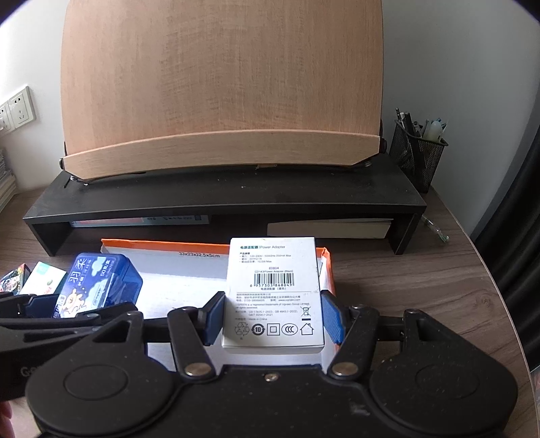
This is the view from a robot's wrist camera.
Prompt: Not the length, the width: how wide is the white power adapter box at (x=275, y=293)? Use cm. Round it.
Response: 5 cm

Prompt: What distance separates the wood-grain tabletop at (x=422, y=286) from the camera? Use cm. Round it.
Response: 24 cm

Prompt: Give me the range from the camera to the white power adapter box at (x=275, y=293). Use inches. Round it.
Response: 5 in

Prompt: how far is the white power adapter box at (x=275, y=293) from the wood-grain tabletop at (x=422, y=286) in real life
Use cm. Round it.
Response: 20 cm

